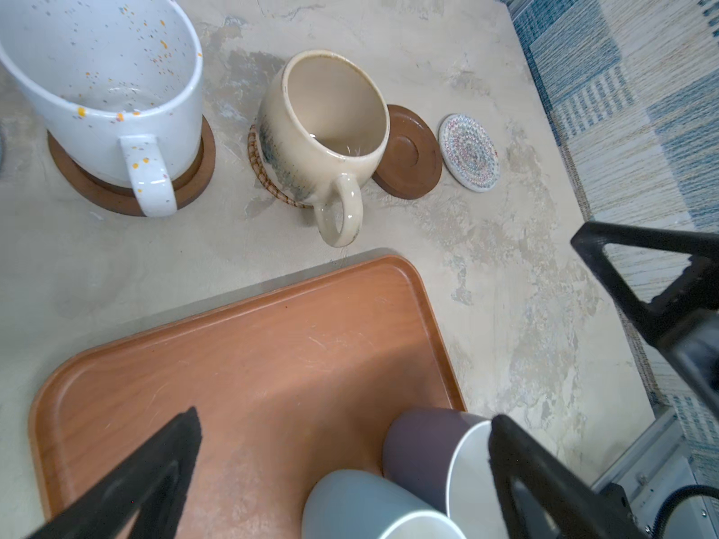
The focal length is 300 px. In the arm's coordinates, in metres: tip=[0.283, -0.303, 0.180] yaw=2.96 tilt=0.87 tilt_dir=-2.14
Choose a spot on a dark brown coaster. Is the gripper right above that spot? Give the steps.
Dark brown coaster: at (406, 174)
Going straight down, the gripper lands at: (254, 395)
Offset right in the picture ≈ 0.151 m
Offset up in the picture ≈ 0.216 m
Picture right, in the arm's axes = (cos(yaw), sin(yaw)) = (cos(2.96), sin(2.96)) = (-0.984, 0.181)
Picture up, in the arm's axes = (-sin(yaw), cos(yaw)) = (-0.181, -0.984)
Move = offset right × picture right + offset up × picture up = 0.151 × (-0.984, 0.181) + 0.216 × (-0.181, -0.984) = (-0.188, -0.185) m
Target = tip + move = (0.283, -0.303) + (-0.188, -0.185) = (0.095, -0.488) m
Length of the move = √((-0.188)² + (-0.185)²) = 0.264 m
Lined up (within 0.02 m)? 0.264 ≥ 0.02, so no
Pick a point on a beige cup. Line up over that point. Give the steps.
Beige cup: at (328, 90)
Going straight down, the gripper lands at: (254, 395)
Offset right in the picture ≈ 0.030 m
Offset up in the picture ≈ 0.221 m
Picture right, in the arm's axes = (cos(yaw), sin(yaw)) = (cos(2.96), sin(2.96)) = (-0.984, 0.181)
Picture up, in the arm's axes = (-sin(yaw), cos(yaw)) = (-0.181, -0.984)
Move = offset right × picture right + offset up × picture up = 0.030 × (-0.984, 0.181) + 0.221 × (-0.181, -0.984) = (-0.070, -0.212) m
Target = tip + move = (0.283, -0.303) + (-0.070, -0.212) = (0.213, -0.515) m
Length of the move = √((-0.070)² + (-0.212)²) = 0.223 m
Lined up before moving (within 0.02 m)? 0.223 ≥ 0.02, so no
